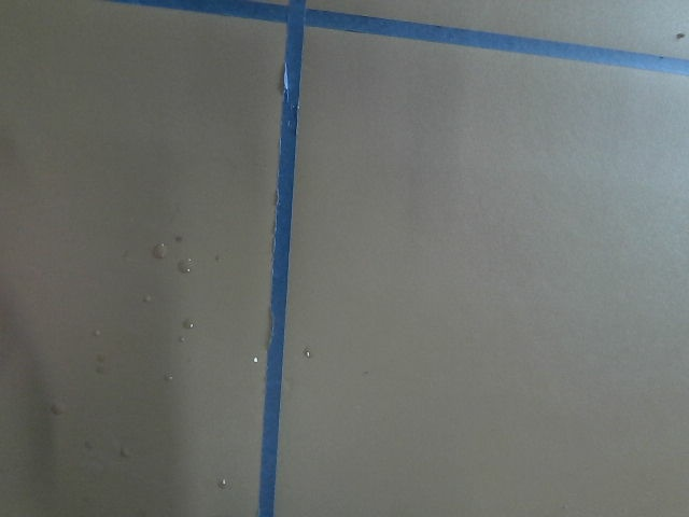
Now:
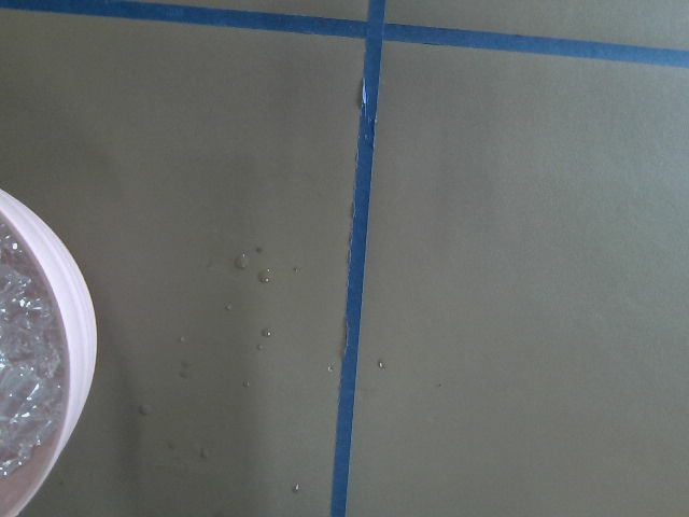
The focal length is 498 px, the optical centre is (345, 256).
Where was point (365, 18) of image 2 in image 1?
[286, 3]
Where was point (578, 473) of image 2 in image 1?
[500, 452]
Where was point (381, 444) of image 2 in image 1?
[309, 433]
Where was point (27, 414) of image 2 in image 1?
out of view
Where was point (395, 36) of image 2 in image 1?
[317, 22]
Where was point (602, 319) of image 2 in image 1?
[520, 303]
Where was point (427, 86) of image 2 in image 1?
[350, 74]
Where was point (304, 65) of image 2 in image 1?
[223, 48]
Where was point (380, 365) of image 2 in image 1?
[307, 354]
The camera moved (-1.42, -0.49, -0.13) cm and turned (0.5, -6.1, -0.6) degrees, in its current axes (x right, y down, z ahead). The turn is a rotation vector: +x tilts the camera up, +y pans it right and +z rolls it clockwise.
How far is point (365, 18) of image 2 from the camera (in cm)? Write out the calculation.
In image 1: (286, 3)
Lens distortion: small
Without the rotation = (286, 3) rotated by (-0.5, 6.1, 0.6) degrees = (342, 10)
Shift in x = 342 - 365 = -23 px
Pixels from centre = 342 - 345 = -3 px
Depth = (focal length · move right - pixels from centre · move ahead) / shift = (498 · (-1.42) - (-3) · (-0.13)) / (-23) = (-707.16 - 0.39) / (-23) = -707.55 / (-23) = 30.8 cm
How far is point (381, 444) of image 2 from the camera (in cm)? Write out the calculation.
In image 1: (309, 433)
Lens distortion: small
Without the rotation = (309, 433) rotated by (-0.5, 6.1, 0.6) degrees = (360, 437)
Shift in x = 360 - 381 = -21 px
Pixels from centre = 360 - 345 = 15 px
Depth = (focal length · move right - pixels from centre · move ahead) / shift = (498 · (-1.42) - 15 · (-0.13)) / (-21) = (-707.16 - (-1.95)) / (-21) = -705.21 / (-21) = 33.6 cm
